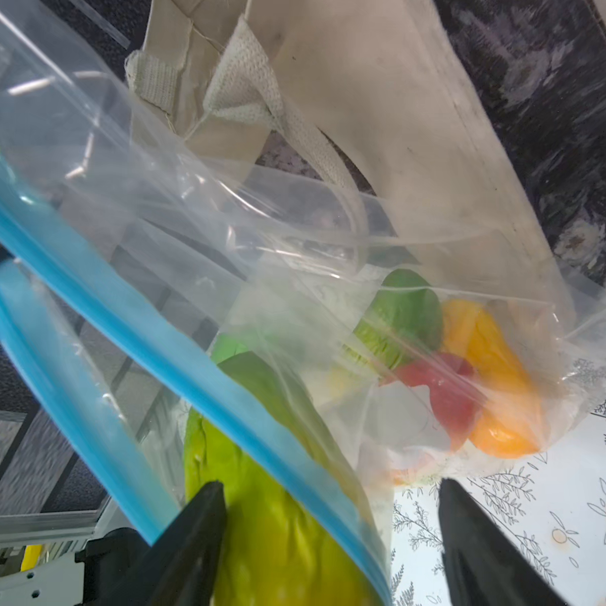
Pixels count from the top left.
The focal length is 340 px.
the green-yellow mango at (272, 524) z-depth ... 0.082 metres.
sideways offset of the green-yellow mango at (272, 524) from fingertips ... 0.013 metres left.
